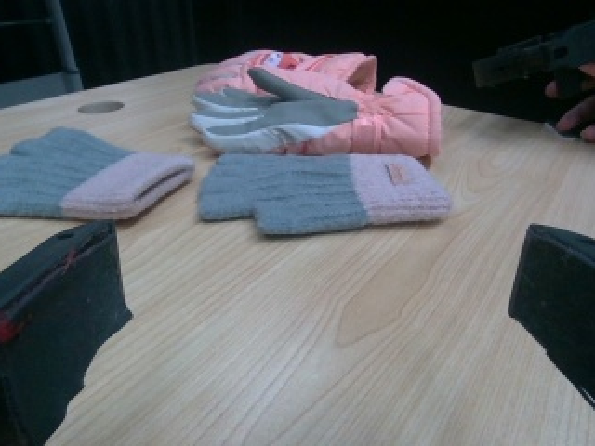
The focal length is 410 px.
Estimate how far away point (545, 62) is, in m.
0.314
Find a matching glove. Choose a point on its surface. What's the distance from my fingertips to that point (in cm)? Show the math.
Where the fingertips would meet: pixel (313, 250), depth ≈ 11.4 cm
Matching glove: pixel (320, 118), depth ≈ 31.6 cm
Ahead = object depth - fingertip depth = 31.6 - 11.4 = 20.2 cm
Right of the fingertips ≈ 2.3 cm
Down from the fingertips ≈ -9.0 cm
Total distance = √(ahead² + right² + down²) = √(20.2² + 2.3² + (-9.0)²) = 22.2 cm
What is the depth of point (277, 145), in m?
0.317
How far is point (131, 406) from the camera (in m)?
0.144
